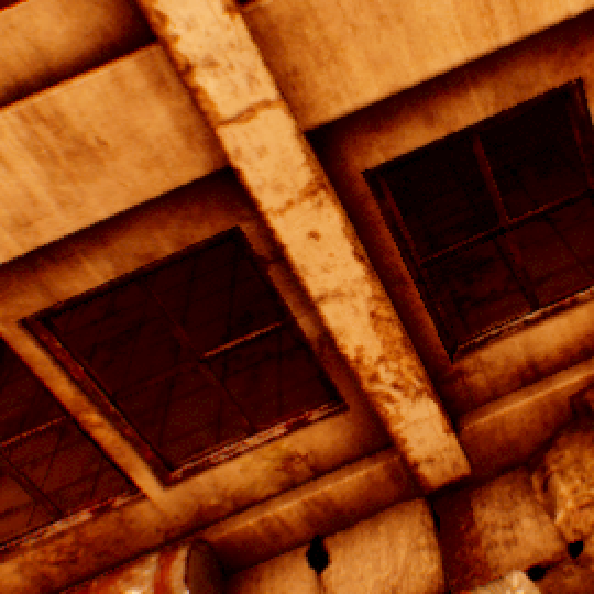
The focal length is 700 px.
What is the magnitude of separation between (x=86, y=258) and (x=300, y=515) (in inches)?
92.7

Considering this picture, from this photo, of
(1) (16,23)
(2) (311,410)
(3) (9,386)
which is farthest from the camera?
(3) (9,386)

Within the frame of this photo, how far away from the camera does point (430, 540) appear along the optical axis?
478cm

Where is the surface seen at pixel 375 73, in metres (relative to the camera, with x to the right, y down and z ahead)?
(0.42, -1.17, 3.59)

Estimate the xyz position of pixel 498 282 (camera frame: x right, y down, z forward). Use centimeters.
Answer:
(178, -13, 596)

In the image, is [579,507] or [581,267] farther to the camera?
[581,267]

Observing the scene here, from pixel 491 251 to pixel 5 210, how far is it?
4050 millimetres

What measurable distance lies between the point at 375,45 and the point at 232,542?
362 cm

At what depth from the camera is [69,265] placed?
14.1 ft

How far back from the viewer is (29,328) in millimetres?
4532

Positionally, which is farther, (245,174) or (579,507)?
(579,507)

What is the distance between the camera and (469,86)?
374 cm

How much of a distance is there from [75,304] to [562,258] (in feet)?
12.4

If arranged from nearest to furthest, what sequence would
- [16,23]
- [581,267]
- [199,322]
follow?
1. [16,23]
2. [581,267]
3. [199,322]

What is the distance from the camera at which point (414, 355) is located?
14.7ft

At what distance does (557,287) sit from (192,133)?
10.8ft

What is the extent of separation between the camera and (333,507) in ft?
17.2

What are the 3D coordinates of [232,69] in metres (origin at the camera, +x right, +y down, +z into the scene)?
(-0.29, -1.12, 3.51)

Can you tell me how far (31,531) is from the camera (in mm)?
5469

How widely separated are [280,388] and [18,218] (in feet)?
9.47

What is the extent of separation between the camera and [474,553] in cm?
475

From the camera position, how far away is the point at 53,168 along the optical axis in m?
3.86

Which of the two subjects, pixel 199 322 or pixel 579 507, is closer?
pixel 579 507
